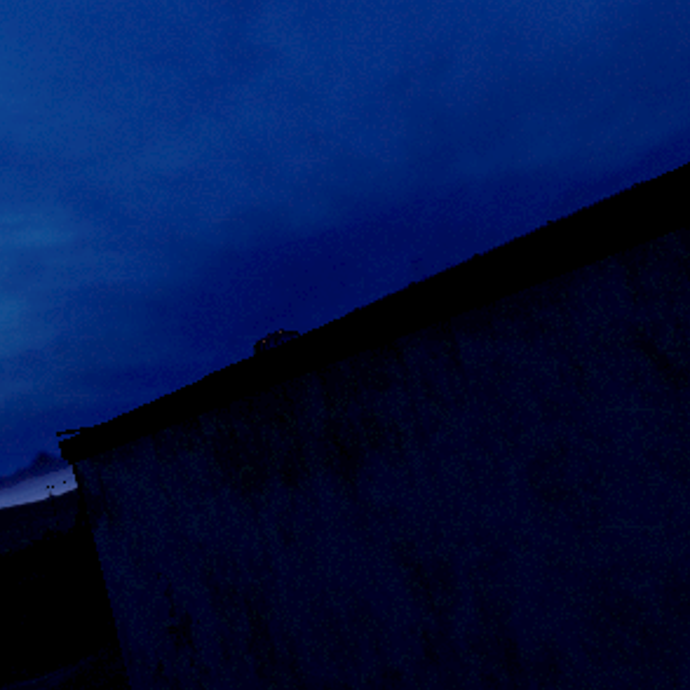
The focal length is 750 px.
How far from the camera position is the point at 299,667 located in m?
6.22

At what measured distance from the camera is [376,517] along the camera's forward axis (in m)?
5.30

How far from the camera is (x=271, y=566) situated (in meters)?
6.28

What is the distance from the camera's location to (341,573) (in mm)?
5668

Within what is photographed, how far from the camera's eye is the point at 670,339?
139 inches

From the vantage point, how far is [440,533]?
489 cm

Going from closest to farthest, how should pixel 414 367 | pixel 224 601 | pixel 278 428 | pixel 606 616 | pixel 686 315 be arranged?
pixel 686 315
pixel 606 616
pixel 414 367
pixel 278 428
pixel 224 601

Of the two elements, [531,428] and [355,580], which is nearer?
[531,428]

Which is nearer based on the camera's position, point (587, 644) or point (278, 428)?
point (587, 644)

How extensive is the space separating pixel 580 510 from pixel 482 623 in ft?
3.69

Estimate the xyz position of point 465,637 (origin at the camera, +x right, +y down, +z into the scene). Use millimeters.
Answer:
(788, 1821, 4879)

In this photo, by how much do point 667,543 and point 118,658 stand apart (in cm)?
1997

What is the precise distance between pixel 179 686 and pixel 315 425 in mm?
3555

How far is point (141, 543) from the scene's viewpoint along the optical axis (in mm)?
7781

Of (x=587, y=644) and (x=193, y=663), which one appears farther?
(x=193, y=663)

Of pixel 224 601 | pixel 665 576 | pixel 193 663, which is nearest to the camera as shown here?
pixel 665 576

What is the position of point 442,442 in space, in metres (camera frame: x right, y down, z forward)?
(0.63, 0.60, 4.74)

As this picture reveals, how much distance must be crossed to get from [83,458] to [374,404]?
171 inches

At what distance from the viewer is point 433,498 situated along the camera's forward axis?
4.88m

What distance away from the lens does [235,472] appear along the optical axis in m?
6.44

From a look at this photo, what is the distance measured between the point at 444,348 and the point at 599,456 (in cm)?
114

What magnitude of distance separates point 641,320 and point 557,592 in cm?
168

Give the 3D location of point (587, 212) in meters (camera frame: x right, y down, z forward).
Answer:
(1.24, -0.67, 3.64)
